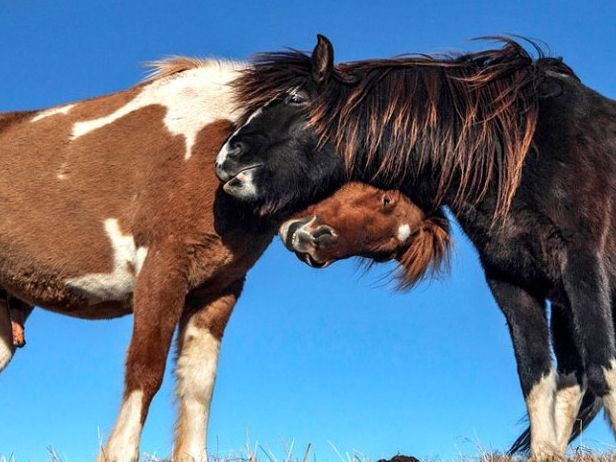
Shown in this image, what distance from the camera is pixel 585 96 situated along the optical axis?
5.37m

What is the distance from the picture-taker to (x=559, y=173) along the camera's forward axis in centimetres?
494

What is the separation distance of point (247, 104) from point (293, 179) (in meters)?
0.67

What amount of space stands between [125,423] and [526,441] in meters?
2.42

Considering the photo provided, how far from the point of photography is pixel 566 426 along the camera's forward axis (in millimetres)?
5226

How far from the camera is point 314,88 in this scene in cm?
547

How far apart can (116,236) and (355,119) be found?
1527mm

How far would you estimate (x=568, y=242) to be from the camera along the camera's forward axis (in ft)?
15.8

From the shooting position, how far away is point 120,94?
6388mm

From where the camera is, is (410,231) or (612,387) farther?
(410,231)

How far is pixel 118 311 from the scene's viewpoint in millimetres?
6063

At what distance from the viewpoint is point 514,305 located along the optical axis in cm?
513

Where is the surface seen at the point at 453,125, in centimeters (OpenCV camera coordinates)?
(78, -57, 526)

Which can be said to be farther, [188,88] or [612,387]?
[188,88]

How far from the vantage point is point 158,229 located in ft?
17.6

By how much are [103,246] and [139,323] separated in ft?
2.16

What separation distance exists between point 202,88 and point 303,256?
131cm

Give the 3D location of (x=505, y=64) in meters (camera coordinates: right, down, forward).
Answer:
(1.11, -0.94, 5.53)

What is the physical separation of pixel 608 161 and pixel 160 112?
8.57ft

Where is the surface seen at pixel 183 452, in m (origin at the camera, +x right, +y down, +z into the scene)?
(-0.70, 1.24, 5.48)
